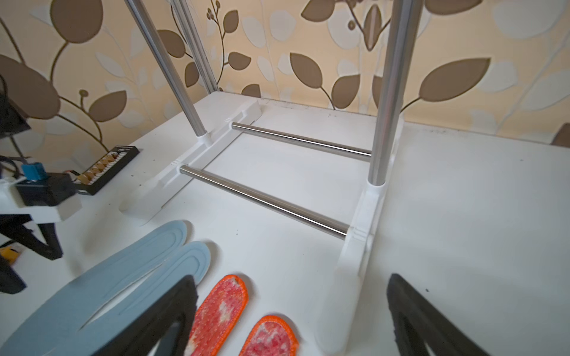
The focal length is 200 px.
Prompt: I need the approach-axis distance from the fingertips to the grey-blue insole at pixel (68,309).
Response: Around 0.106 m.

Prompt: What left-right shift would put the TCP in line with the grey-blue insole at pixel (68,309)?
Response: Left: 0.312 m.

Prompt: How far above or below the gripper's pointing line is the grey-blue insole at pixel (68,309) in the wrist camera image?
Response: Down: 0.195 m.

